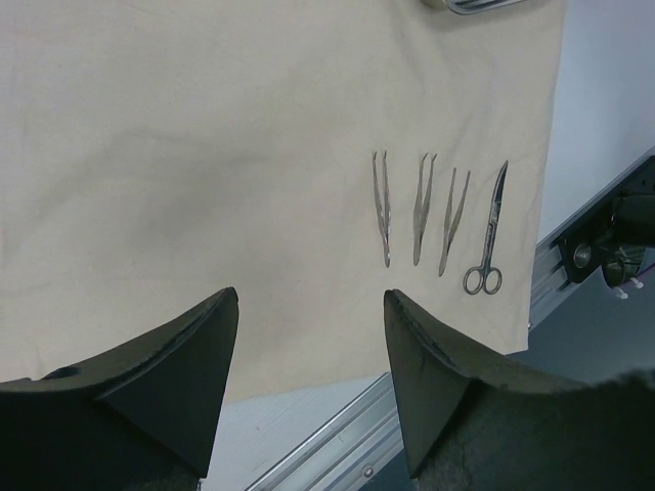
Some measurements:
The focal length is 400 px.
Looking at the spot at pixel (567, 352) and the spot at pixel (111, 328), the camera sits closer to the spot at pixel (111, 328).
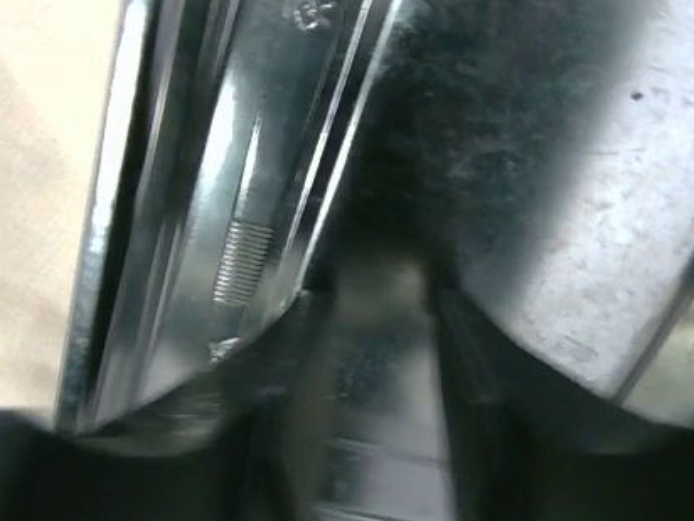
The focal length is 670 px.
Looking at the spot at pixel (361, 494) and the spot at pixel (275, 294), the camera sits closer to the spot at pixel (275, 294).
